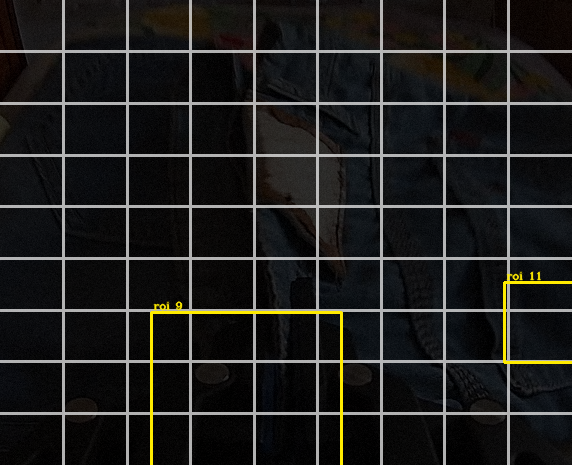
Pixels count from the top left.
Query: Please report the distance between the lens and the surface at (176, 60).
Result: 22.9cm
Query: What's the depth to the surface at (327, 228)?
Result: 14.0cm
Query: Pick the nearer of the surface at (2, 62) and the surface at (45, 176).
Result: the surface at (45, 176)
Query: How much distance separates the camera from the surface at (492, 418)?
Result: 6.4cm
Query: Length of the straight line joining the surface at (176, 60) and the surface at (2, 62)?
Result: 90.2cm
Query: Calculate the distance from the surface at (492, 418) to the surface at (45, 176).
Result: 18.2cm
